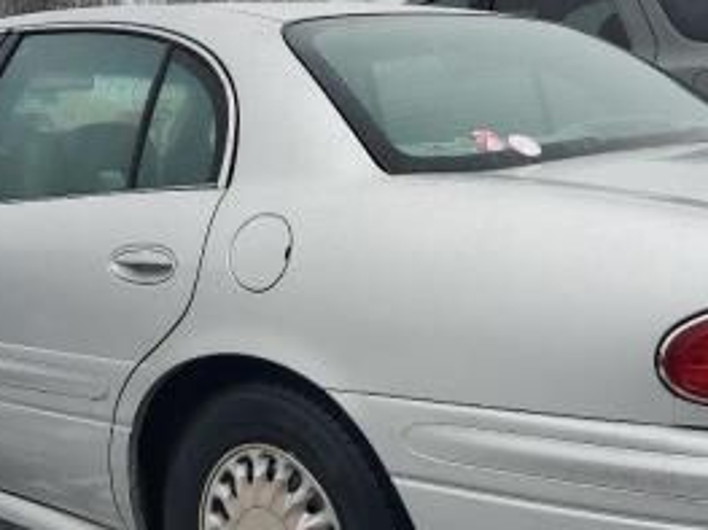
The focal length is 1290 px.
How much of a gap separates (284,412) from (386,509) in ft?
0.91

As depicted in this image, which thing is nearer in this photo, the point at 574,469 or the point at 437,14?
the point at 574,469

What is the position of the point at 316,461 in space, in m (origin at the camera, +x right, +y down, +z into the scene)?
(-0.07, 0.38, 2.45)

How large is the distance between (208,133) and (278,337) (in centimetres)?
57

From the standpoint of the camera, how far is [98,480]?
2.91 metres

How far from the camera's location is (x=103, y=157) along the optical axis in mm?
3006

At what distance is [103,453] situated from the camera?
9.42 feet

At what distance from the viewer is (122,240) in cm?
279

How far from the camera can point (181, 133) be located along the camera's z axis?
9.39ft

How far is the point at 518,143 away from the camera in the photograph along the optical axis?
8.81 ft

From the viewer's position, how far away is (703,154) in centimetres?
277

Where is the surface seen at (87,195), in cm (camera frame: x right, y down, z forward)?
(-61, -16, 298)

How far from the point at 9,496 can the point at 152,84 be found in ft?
3.62

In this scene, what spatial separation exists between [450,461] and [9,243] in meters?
1.33

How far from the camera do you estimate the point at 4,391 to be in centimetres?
308

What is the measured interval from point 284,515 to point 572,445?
0.69 metres

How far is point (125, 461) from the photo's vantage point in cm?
283

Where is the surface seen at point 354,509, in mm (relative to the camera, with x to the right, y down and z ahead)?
(0, 460, 2408)

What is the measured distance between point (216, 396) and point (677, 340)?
1.02 meters
